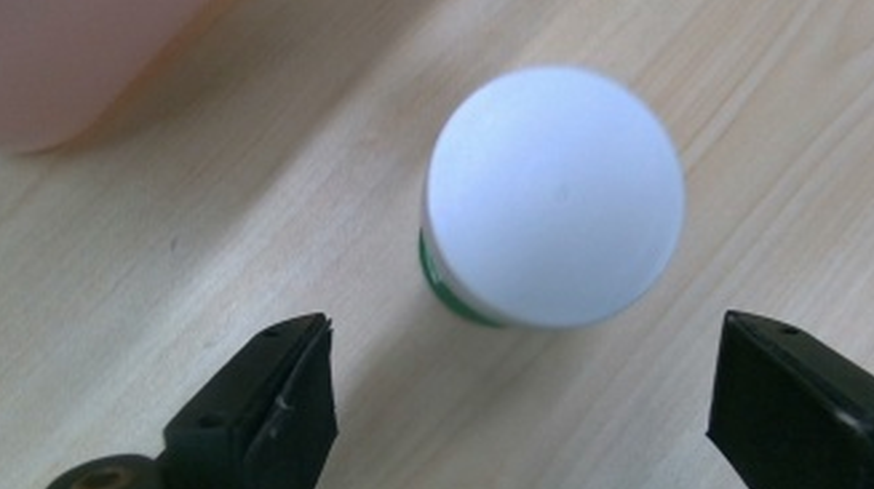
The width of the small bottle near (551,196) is four centimetres.
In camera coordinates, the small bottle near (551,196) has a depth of nine centimetres.
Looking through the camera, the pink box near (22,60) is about ten centimetres away.
